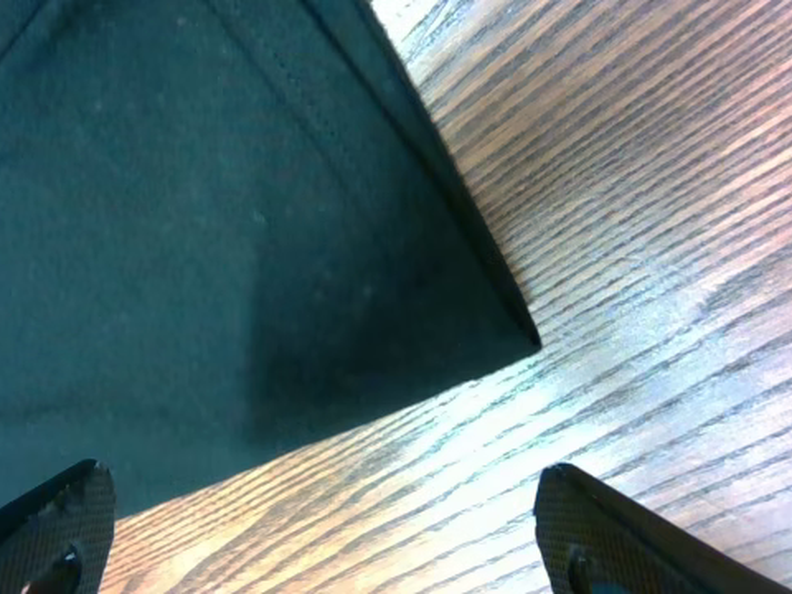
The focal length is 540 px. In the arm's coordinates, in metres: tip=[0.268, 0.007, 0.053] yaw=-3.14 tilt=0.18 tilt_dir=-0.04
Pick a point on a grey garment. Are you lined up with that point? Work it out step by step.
Grey garment: pixel (169, 273)
Spot straight below the gripper: (364, 329)
Error right in the image ≈ -0.058 m
Error up in the image ≈ 0.012 m
Image right, in the arm's axes = (cos(yaw), sin(yaw)) = (cos(-3.14), sin(-3.14)) = (-1.000, -0.002)
Image up, in the arm's axes = (-sin(yaw), cos(yaw)) = (0.002, -1.000)
Move = error right × image right + error up × image up = -0.058 × (-1.000, -0.002) + 0.012 × (0.002, -1.000) = (0.058, -0.012) m
Goal = tip + move = (0.268, 0.007) + (0.058, -0.012) = (0.326, -0.005) m
Distance to move = √(0.058² + (-0.012)²) = 0.059 m
Lined up (within 0.02 m)? 0.059 ≥ 0.02, so no
